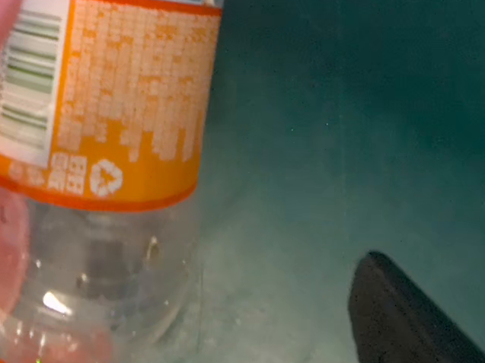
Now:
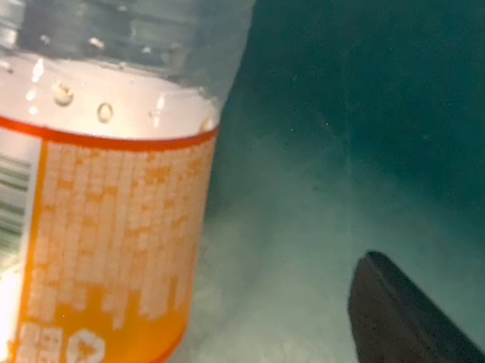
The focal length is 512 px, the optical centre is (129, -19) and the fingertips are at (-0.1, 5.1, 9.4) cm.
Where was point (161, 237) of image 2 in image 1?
[169, 88]
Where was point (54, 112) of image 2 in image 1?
out of view
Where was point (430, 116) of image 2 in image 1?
[407, 17]
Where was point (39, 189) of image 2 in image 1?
[68, 37]
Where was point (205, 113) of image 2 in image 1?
out of view
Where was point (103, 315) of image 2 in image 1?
[120, 148]
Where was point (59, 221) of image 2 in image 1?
[84, 64]
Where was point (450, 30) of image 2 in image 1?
out of view
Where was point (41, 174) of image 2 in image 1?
[69, 25]
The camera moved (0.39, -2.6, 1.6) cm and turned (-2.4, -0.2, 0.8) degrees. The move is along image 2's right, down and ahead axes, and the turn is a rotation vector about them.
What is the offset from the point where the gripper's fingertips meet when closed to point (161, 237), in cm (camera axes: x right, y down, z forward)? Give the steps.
In image 1: (169, 88)
Lens distortion: small
With the camera's turn undone = (169, 88) rotated by (2.4, 0.2, -0.8) degrees = (172, 65)
Shift in y = 65 − 237 = -172 px
Pixels from centre = 65 − (-19) = 84 px
Depth = (focal length × move down − pixels from centre × move ahead) / shift = (512 × (-2.6) − 84 × 1.6) / (-172) = (-1331.2 − 134.4) / (-172) = -1465.6 / (-172) = 8.5 cm
Right of the camera ≈ 0.5 cm
Down from the camera ≈ 3.9 cm
Offset = (right, down, depth) − fingertips = (0.5, 3.9, 8.5) − (-0.1, 5.1, 9.4) = (0.6, -1.2, -0.9) cm
Between the fingers? maybe
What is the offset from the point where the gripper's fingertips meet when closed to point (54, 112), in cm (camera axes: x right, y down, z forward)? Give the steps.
In image 1: out of view, so can't triangulate
Estimated depth ≈ 8.6 cm
Right of the camera ≈ -1.3 cm
Down from the camera ≈ 2.0 cm
Offset = (right, down, depth) − fingertips = (-1.3, 2.0, 8.6) − (-0.1, 5.1, 9.4) = (-1.2, -3.1, -0.8) cm
Between the fingers? no
